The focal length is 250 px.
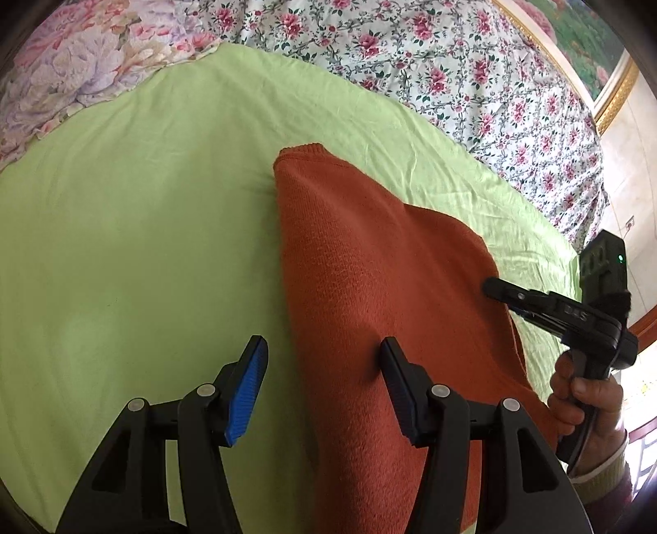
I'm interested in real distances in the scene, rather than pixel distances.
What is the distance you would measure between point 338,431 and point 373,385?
0.028 meters

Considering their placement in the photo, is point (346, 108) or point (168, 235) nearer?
point (168, 235)

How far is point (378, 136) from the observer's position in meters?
0.344

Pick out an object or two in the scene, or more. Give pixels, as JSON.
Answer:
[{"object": "rust-red knit garment", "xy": [382, 288]}]

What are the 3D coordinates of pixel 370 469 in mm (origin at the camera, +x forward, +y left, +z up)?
(94, -22, -92)

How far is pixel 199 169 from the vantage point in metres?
0.196

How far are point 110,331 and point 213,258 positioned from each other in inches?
3.49

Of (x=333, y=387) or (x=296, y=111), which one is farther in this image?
(x=296, y=111)

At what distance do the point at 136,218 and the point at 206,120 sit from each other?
15.4 centimetres

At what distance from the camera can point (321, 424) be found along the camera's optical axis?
0.109m

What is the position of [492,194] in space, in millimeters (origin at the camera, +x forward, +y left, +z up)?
(442, -364, 178)

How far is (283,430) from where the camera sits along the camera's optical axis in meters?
0.131

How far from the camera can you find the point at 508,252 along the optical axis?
377mm

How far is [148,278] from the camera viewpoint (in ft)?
0.449

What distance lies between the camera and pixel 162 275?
143 mm

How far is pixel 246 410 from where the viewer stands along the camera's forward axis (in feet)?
0.268

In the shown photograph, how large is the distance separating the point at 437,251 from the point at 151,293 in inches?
9.20
